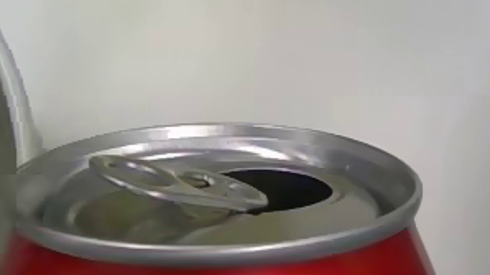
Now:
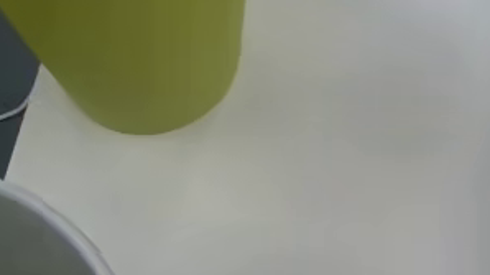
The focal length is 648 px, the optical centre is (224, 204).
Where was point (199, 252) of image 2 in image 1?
[157, 72]
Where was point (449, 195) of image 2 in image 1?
[441, 86]
